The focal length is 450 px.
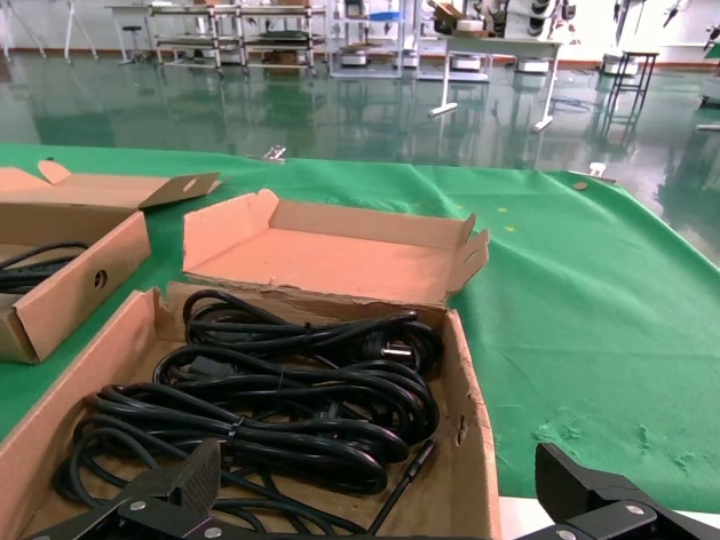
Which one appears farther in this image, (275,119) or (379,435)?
(275,119)

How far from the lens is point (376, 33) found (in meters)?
4.392

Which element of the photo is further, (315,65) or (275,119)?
(315,65)

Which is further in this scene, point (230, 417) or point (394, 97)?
point (394, 97)

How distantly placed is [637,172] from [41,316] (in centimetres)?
286.4

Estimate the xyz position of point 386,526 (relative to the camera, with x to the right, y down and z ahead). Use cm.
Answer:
(1.4, 13.6, 23.6)

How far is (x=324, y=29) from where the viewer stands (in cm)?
435.9

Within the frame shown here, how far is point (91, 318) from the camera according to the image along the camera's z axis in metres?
0.391

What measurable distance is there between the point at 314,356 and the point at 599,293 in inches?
10.87

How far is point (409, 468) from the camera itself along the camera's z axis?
251 mm

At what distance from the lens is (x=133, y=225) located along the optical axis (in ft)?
1.456

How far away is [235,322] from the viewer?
346 millimetres

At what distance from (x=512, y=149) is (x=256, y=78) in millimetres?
2833

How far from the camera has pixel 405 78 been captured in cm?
429.2

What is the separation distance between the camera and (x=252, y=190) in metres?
0.624

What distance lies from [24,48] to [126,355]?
6735 millimetres

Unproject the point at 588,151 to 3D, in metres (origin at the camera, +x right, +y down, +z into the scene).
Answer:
(1.413, -0.732, 2.738)
